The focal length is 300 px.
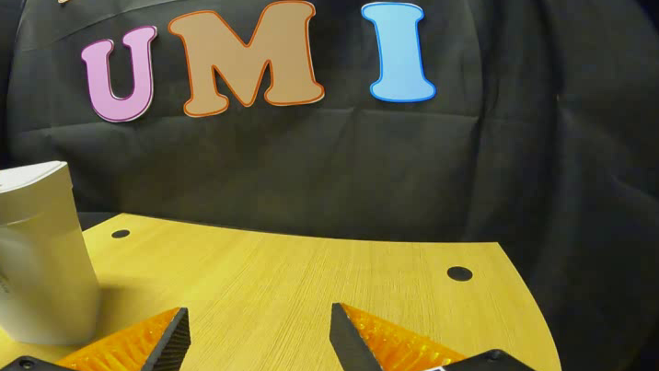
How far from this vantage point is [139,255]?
566 mm

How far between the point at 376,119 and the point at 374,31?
0.819 feet

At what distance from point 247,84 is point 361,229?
518 millimetres

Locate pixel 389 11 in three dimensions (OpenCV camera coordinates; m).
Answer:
(0.184, -0.486, 0.640)

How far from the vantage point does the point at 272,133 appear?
29.26 inches

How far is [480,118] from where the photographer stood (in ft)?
2.301

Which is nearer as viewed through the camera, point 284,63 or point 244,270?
point 244,270

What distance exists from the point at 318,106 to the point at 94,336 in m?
0.716

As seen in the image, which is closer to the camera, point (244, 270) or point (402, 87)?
point (244, 270)

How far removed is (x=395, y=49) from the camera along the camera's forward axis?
0.668 meters

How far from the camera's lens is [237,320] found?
408mm

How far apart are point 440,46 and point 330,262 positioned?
0.640 meters

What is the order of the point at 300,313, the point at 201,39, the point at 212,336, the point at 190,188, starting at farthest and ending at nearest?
the point at 190,188
the point at 201,39
the point at 300,313
the point at 212,336

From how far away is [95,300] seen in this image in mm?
348

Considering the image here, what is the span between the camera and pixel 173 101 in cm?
72.1

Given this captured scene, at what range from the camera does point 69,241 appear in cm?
28.8

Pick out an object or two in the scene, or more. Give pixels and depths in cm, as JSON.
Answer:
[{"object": "bare table", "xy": [314, 276], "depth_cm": 56.0}, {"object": "bin", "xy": [23, 259], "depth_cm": 20.1}]

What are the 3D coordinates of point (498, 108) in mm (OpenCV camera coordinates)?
(460, -228, 690)
